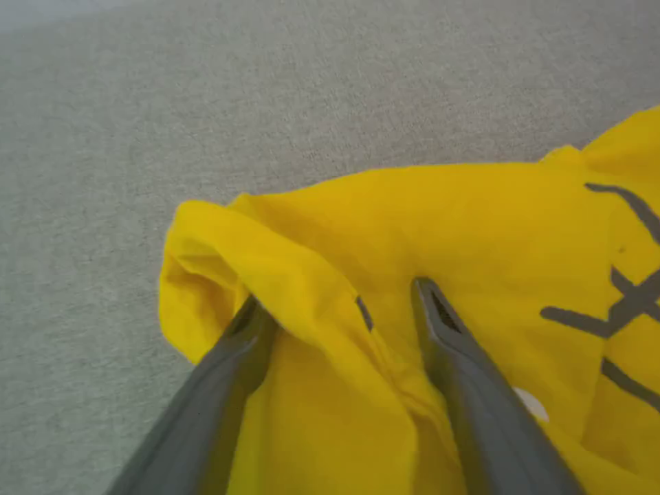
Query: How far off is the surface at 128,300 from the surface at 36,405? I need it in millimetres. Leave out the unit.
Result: 49
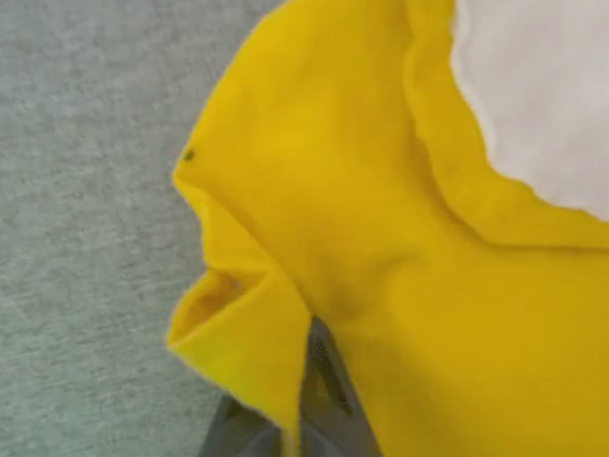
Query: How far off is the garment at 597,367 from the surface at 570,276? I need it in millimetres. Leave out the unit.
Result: 18
